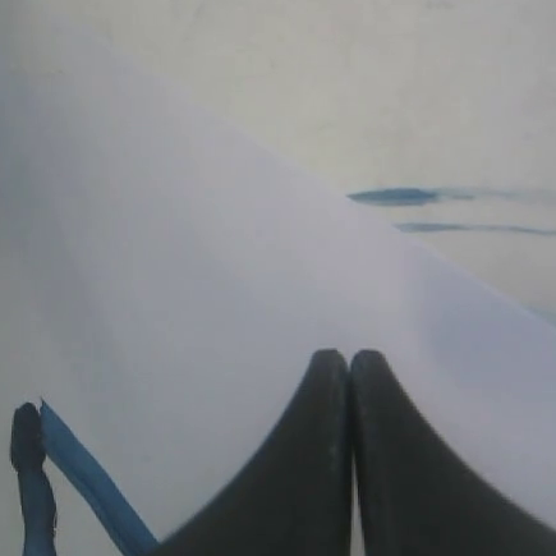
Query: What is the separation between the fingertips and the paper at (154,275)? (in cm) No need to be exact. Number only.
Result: 7
